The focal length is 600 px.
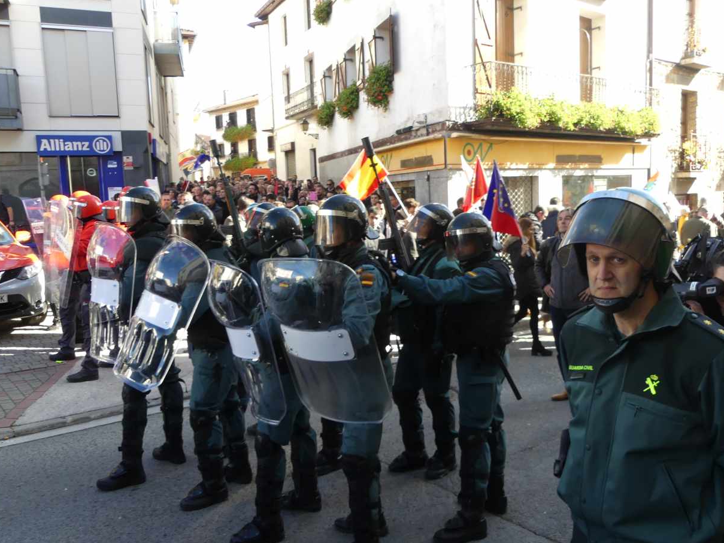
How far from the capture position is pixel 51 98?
17.7 m

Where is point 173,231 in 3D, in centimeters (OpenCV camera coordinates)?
(-128, -28, 414)

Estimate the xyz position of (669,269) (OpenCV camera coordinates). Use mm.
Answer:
(889, -6, 1722)

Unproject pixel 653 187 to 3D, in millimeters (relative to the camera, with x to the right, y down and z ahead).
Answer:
(4062, -1174, 8312)

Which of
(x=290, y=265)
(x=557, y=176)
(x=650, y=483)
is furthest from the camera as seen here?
(x=557, y=176)

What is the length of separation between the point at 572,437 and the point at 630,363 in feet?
1.09

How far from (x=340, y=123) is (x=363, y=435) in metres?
19.8

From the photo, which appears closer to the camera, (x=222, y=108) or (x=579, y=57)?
(x=579, y=57)

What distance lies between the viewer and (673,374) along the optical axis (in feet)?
5.32

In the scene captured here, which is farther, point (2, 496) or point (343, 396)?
point (2, 496)

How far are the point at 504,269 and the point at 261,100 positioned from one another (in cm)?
3151

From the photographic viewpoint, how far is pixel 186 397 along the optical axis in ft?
19.3

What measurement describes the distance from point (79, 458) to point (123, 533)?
1332mm

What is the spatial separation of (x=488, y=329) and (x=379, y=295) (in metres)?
0.81

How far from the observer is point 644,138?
58.9 feet

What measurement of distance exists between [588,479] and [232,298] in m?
1.97

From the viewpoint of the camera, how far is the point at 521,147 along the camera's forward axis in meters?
15.6

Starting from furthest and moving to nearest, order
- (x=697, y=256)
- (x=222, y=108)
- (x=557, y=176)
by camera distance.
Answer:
(x=222, y=108), (x=557, y=176), (x=697, y=256)

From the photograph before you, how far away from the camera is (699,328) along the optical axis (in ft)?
5.35

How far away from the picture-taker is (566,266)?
2.02 m

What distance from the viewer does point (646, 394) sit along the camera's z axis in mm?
1650

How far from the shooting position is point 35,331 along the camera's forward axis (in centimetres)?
892

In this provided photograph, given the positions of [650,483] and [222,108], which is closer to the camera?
[650,483]
